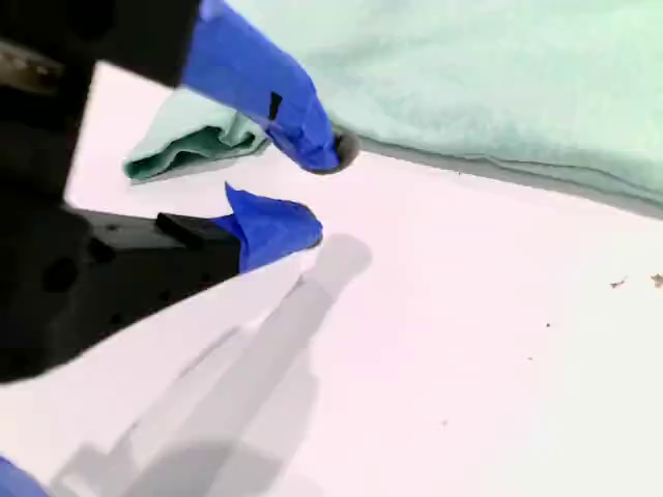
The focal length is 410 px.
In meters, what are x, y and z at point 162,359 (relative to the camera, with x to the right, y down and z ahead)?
(-0.061, 0.037, 0.143)

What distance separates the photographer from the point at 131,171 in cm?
21.8

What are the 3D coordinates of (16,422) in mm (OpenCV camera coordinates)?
(-121, 64, 153)

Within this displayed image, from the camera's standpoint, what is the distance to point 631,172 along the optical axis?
0.111m

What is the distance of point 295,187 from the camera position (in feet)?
0.542

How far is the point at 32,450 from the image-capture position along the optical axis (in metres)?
0.143

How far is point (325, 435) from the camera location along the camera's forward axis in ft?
0.355

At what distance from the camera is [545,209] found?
0.397 feet

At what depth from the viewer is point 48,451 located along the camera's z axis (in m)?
0.141

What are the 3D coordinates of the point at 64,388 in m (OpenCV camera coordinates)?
(-0.102, 0.051, 0.153)

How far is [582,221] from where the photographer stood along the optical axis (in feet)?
0.377

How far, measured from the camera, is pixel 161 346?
5.77 inches
